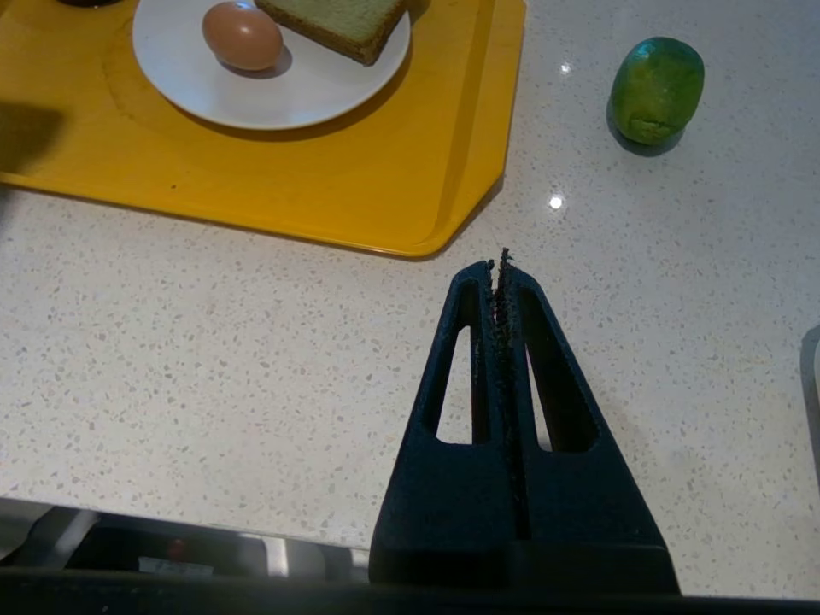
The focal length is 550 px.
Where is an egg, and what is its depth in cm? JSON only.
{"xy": [242, 32], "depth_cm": 34.7}
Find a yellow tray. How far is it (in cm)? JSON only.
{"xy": [29, 109], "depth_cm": 36.1}
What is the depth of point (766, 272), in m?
0.323
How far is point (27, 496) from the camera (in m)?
0.271
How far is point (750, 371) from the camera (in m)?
0.302
